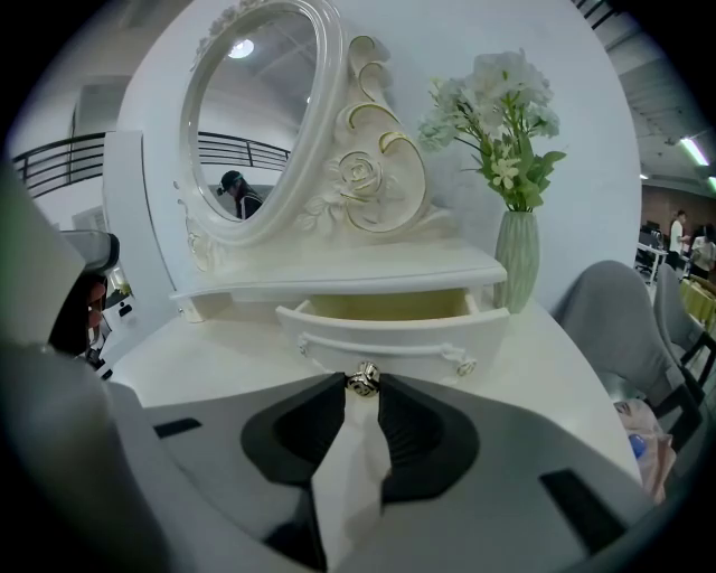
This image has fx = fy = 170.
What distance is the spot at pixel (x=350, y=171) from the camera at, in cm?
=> 18.9 cm
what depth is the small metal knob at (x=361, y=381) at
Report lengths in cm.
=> 10.2 cm
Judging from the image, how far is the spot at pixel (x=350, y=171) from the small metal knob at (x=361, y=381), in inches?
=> 8.9 in
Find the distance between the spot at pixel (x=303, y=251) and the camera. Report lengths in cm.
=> 28.5 cm
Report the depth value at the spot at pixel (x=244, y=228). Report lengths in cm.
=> 29.0 cm
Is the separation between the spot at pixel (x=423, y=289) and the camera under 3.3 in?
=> No
